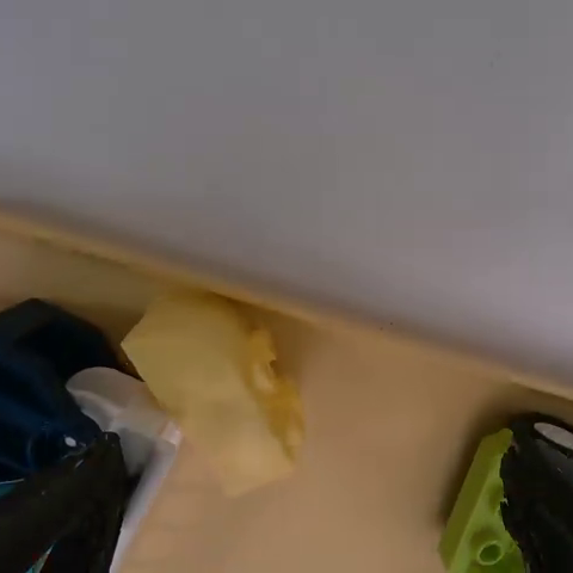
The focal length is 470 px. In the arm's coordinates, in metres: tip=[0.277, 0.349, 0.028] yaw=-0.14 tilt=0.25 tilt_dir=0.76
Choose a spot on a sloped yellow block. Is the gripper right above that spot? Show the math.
Sloped yellow block: at (202, 361)
Where the gripper would land: (285, 360)
Gap right in the image ≈ -0.023 m
Gap up in the image ≈ 0.012 m
Image right, in the arm's axes = (cos(yaw), sin(yaw)) = (cos(-0.14), sin(-0.14)) = (0.990, -0.140)
Image up, in the arm's axes = (-sin(yaw), cos(yaw)) = (0.140, 0.990)
Move = gap right · image right + gap up · image up = -0.023 · (0.990, -0.140) + 0.012 · (0.140, 0.990) = (-0.021, 0.015) m
Target = tip + move = (0.277, 0.349) + (-0.021, 0.015) = (0.256, 0.364) m
Distance to move = √((-0.021)² + 0.015²) = 0.026 m
Lined up (within 0.02 m)? 0.026 ≥ 0.02, so no
